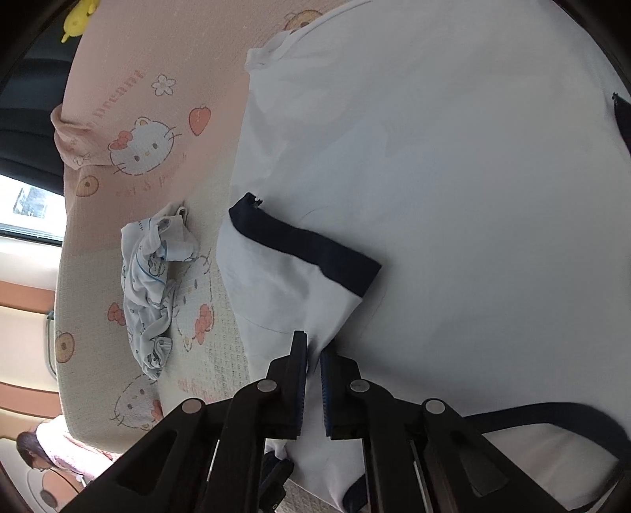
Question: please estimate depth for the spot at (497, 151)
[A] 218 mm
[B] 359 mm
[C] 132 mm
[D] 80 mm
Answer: [D] 80 mm

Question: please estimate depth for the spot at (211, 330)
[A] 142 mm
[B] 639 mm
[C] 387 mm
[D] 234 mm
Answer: [D] 234 mm

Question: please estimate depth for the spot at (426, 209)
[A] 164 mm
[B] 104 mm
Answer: [B] 104 mm

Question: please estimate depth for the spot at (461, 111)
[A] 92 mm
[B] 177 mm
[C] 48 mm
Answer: [A] 92 mm

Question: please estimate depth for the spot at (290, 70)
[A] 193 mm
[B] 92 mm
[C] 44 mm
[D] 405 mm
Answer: [A] 193 mm

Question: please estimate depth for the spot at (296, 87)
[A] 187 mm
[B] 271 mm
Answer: [A] 187 mm

